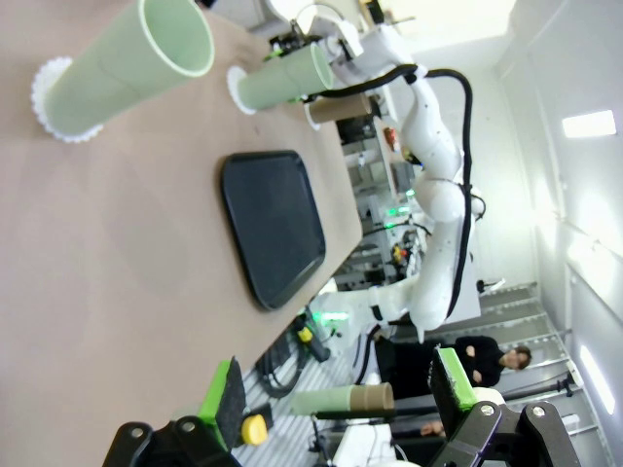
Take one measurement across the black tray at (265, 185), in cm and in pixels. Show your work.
Real span ≈ 26.4 cm
Edge pixels: (255, 152), (295, 292)
Apparent span = sqrt((295 - 255)^2 + (292 - 152)^2) = 146 px
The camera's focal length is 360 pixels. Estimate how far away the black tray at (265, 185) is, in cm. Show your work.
Distance = focal length * real span / apparent span = 360 * 26.4 / 146 = 65.1 cm
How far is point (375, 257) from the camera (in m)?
2.782
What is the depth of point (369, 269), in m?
2.773
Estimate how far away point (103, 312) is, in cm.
29.7
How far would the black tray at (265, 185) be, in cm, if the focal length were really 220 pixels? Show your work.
Distance = focal length * real span / apparent span = 220 * 26.4 / 146 = 39.8 cm
